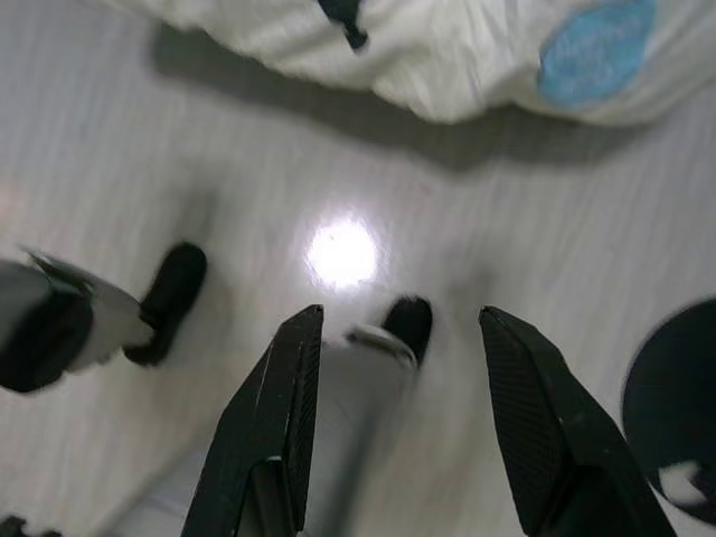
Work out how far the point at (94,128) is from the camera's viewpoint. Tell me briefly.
The point at (94,128) sits about 69.8 cm away.
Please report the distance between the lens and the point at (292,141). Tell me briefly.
Maybe 67.1 cm.
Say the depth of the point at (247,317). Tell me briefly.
Maybe 68.5 cm.
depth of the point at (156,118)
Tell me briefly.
68.8 cm.
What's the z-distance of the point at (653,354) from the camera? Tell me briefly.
That's 62.6 cm.
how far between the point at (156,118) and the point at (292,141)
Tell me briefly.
Estimated: 21.5 cm.
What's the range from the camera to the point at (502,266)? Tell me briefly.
65.1 cm.
